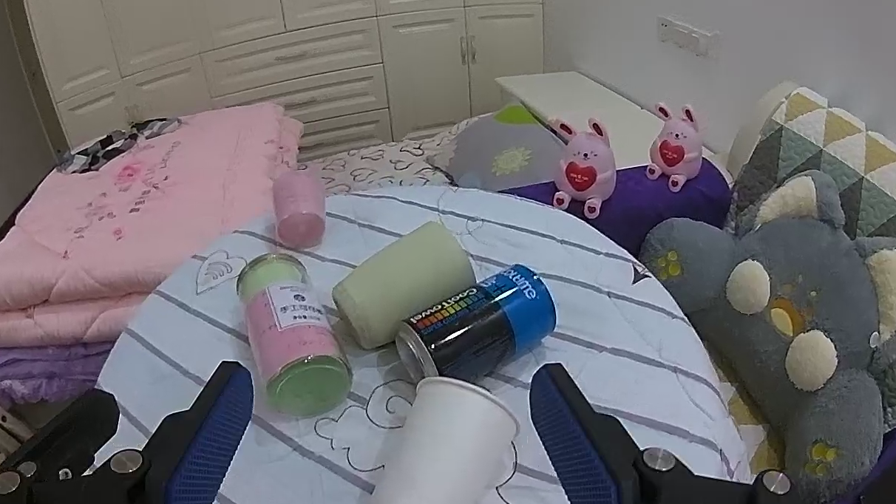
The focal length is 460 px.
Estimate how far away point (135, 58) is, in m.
1.652
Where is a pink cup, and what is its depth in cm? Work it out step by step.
Location: (299, 208)
Edges: (273, 209), (325, 209)
Apparent size = 325 − 273 = 52 px
Real size ≈ 5.8 cm
Depth = focal length × real size / apparent size = 460 × 5.8 / 52 = 51.3 cm
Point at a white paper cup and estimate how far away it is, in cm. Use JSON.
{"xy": [443, 460], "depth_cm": 23.0}
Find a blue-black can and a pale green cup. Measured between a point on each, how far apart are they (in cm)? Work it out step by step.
Blue-black can: pixel (479, 330), depth ≈ 30.8 cm
Pale green cup: pixel (405, 286), depth ≈ 35.3 cm
Difference in the image plane ≈ 5.7 cm
Depth difference = 35.3 − 30.8 = 4.5 cm
Straight-line distance = √(difference in the image plane² + depth difference²) = √(5.7² + 4.5²) = 7.3 cm
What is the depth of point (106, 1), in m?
1.469
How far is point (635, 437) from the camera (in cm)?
26.9
